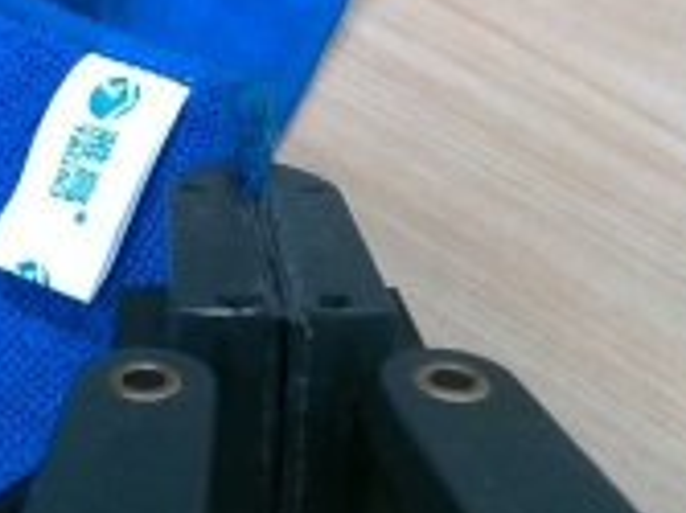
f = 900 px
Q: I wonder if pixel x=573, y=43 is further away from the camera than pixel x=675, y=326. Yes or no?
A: yes
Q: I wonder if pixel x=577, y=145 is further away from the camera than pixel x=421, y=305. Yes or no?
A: yes
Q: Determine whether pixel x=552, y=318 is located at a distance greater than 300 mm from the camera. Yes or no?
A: no
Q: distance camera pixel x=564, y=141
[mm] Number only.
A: 200
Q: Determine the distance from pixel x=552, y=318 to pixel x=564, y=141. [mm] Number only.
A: 44
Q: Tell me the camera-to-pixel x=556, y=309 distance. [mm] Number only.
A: 178
